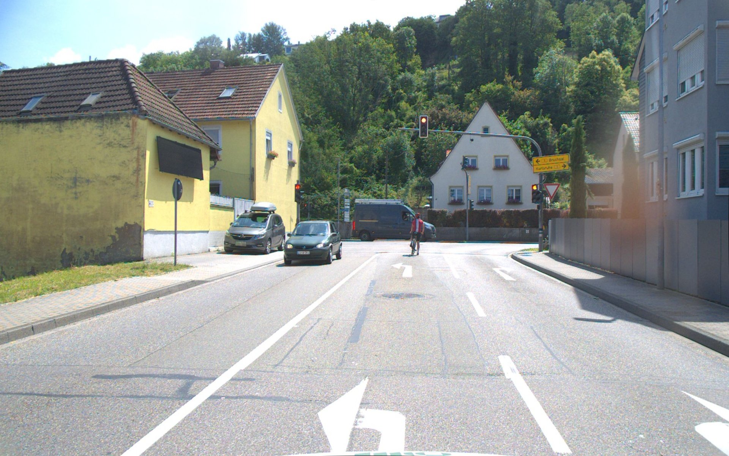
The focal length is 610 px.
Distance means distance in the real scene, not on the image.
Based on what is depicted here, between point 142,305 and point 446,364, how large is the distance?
21.2 feet

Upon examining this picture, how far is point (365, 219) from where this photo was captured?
43778 mm

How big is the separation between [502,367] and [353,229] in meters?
37.3

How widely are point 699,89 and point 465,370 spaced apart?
1292 cm

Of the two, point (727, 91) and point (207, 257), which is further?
point (207, 257)

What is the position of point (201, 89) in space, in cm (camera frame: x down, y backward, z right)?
(-712, -3403, -937)

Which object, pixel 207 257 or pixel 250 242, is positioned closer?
pixel 207 257

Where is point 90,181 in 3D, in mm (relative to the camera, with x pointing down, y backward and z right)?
(-1380, -20643, -9436)

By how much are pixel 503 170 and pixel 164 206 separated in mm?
38987

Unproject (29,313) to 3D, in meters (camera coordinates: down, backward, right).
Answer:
(1.25, -9.06, -5.05)

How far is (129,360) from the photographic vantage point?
6658mm

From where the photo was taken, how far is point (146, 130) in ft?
65.8

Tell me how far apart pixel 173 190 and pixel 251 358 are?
53.0 ft

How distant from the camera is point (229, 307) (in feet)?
34.8

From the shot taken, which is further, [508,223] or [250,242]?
[508,223]

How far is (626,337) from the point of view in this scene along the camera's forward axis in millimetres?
8548

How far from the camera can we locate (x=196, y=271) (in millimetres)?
16996

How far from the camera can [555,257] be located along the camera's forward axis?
23.5 m

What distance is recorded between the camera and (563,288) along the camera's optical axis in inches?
573

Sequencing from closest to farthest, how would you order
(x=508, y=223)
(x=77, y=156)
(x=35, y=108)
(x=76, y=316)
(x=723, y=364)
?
(x=723, y=364) < (x=76, y=316) < (x=77, y=156) < (x=35, y=108) < (x=508, y=223)

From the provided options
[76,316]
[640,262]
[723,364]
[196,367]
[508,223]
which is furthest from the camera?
[508,223]

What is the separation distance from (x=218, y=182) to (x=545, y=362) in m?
26.3

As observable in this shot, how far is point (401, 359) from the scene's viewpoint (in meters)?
6.92
